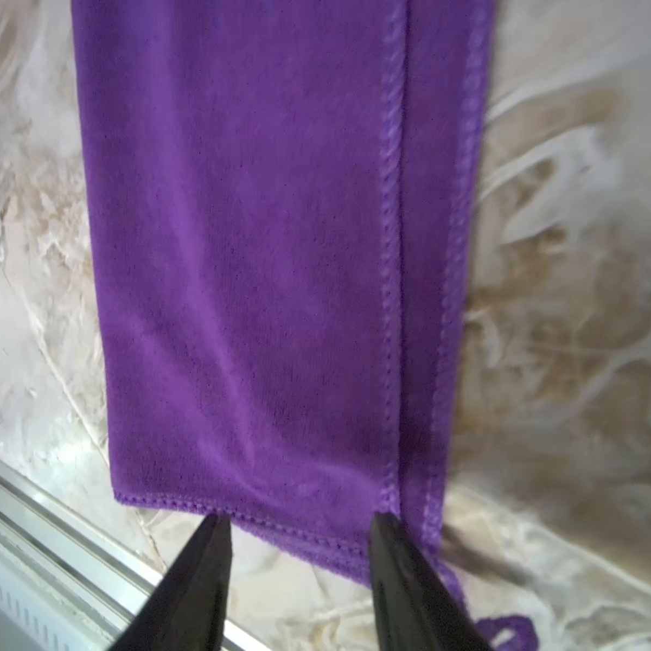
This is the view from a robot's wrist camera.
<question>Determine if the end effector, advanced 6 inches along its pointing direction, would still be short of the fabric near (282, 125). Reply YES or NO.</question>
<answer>NO.</answer>
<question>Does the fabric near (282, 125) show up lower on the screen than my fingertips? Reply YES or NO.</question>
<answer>NO.</answer>
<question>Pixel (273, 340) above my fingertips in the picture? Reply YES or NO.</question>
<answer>YES.</answer>
